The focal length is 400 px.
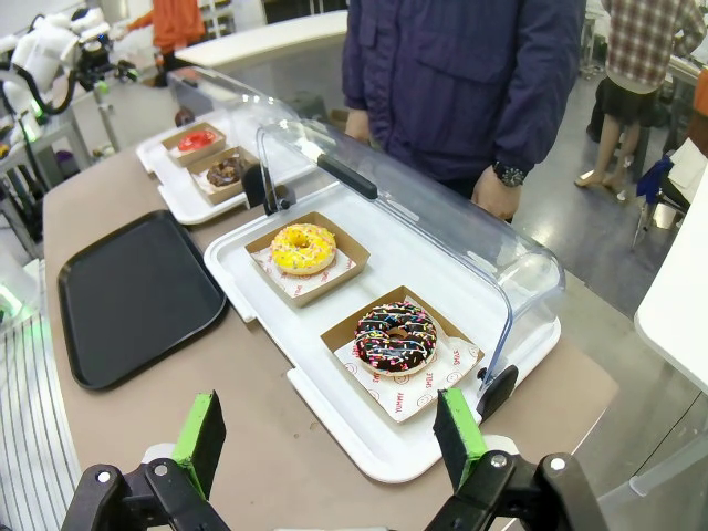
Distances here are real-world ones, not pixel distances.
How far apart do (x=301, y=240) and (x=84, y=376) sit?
1.239 feet

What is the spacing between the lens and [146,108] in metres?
2.87

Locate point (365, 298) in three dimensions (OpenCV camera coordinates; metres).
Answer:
(0.015, 0.032, 0.533)

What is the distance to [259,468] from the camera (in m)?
0.38

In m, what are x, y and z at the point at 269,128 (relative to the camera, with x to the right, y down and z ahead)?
(-0.113, -0.192, 0.498)

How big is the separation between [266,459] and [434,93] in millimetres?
663

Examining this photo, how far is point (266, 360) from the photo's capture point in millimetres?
476

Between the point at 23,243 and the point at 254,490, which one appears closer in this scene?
the point at 254,490

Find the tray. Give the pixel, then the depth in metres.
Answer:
[133,298], 0.562 metres

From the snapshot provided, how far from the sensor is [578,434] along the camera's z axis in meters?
0.38

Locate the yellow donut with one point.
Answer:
(302,248)

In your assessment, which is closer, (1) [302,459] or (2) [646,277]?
(1) [302,459]

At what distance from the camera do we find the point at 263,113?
58.0 cm

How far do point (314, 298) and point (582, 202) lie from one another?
215.7 centimetres

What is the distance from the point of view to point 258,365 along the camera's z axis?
18.57 inches

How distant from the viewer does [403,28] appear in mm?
654

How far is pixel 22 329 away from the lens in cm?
70.1

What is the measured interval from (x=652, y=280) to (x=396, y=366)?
1859 mm

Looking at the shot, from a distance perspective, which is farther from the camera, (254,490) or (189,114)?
(189,114)
